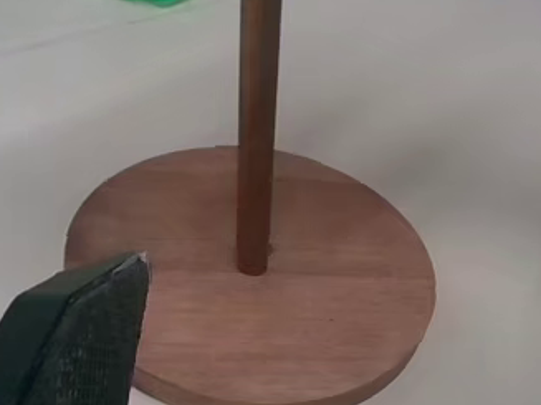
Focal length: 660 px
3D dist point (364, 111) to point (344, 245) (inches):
5.3
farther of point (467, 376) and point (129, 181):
point (129, 181)
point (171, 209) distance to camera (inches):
10.4
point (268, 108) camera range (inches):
8.0
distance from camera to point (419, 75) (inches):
16.7
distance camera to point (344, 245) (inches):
10.3
